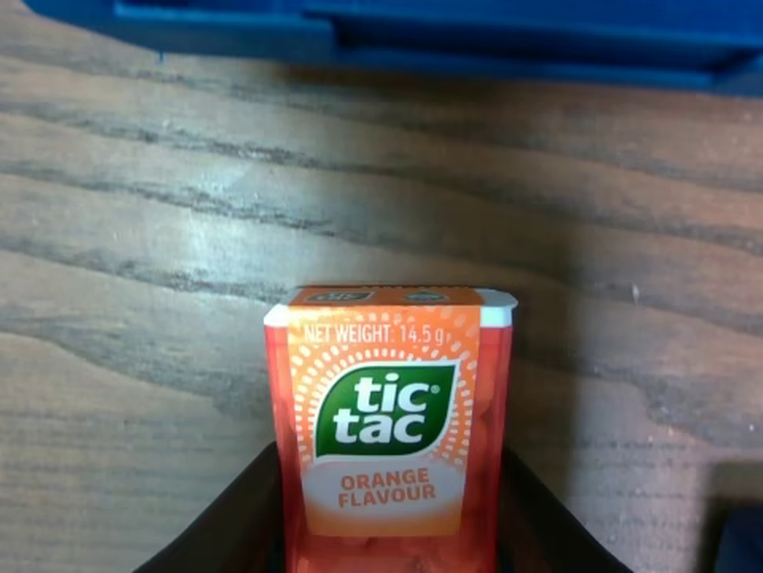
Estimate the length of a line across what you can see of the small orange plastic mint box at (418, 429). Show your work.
Real size ≈ 3.4 cm
Edge pixels: (277, 429), (503, 429)
Size in pixels = 503 - 277 = 226 px
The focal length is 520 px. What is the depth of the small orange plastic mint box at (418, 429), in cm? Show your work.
Distance = focal length * real size / size in pixels = 520 * 3.4 / 226 = 7.8 cm
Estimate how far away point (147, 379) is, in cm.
9.7
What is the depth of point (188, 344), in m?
0.10
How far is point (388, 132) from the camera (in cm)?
8.9
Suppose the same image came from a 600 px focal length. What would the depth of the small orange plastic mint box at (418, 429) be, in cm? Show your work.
Distance = focal length * real size / size in pixels = 600 * 3.4 / 226 = 9.0 cm
